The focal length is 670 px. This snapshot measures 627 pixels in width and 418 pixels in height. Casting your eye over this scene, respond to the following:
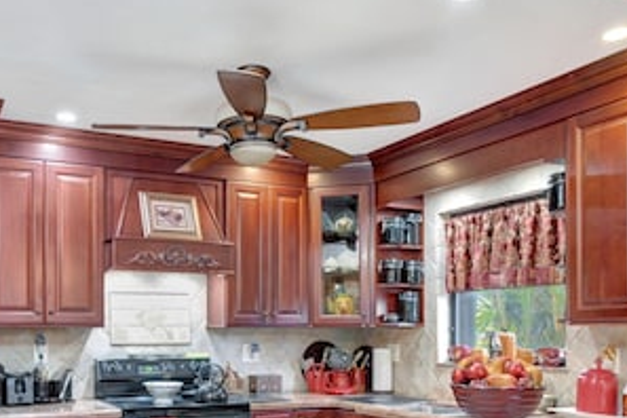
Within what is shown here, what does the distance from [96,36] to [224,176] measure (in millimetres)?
1807

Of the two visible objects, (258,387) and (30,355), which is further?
(258,387)

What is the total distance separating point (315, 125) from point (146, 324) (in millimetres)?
2106

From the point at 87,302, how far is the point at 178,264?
1.96 ft

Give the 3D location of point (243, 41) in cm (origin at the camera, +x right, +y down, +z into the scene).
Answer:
(-29, -66, 278)

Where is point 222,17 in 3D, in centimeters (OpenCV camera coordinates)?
(-35, -69, 258)

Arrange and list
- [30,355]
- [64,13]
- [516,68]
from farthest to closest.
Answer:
[30,355] → [516,68] → [64,13]

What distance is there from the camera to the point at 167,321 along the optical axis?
4.36 m

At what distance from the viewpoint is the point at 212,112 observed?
12.2 feet

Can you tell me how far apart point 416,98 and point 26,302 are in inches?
93.5

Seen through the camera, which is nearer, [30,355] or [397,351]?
[30,355]

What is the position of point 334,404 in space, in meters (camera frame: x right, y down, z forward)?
(0.13, 1.24, 4.17)

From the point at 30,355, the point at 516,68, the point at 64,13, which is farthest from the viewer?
the point at 30,355

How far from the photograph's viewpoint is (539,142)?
3518 millimetres

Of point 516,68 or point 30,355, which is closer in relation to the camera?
point 516,68

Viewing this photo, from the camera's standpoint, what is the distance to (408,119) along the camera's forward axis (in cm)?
283

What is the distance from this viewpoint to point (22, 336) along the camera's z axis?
12.6ft

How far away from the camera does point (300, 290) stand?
4.57 meters

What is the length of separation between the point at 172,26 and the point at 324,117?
0.69m

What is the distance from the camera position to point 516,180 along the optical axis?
4171 mm

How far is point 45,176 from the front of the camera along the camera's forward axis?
3771 millimetres

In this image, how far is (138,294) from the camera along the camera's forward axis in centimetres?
429

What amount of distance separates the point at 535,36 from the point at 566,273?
1082 millimetres
